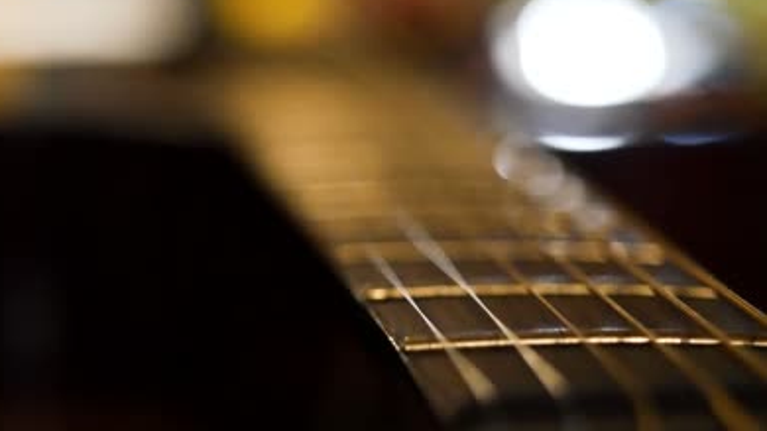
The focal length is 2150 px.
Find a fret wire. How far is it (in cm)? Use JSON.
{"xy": [541, 290], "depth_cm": 27.0}
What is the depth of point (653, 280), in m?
0.272
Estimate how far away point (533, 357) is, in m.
0.253
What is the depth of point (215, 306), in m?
0.373
